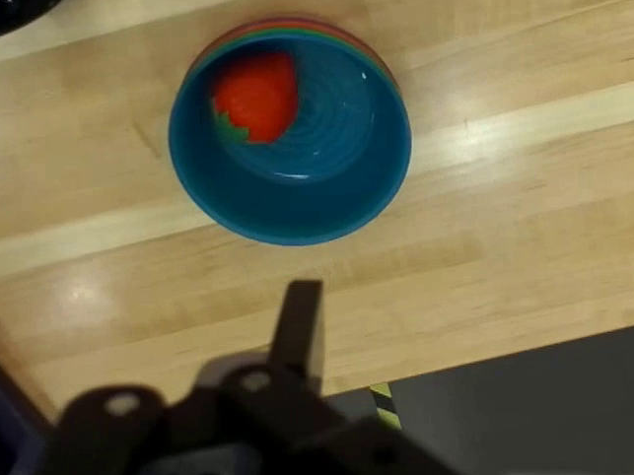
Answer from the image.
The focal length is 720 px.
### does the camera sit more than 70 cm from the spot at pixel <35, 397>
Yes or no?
no

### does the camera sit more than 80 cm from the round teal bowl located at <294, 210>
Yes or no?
no

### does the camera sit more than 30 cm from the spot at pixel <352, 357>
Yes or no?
yes

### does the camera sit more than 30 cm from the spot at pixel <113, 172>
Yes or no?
yes

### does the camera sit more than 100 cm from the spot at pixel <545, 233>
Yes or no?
no

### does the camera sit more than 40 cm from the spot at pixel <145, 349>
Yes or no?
yes

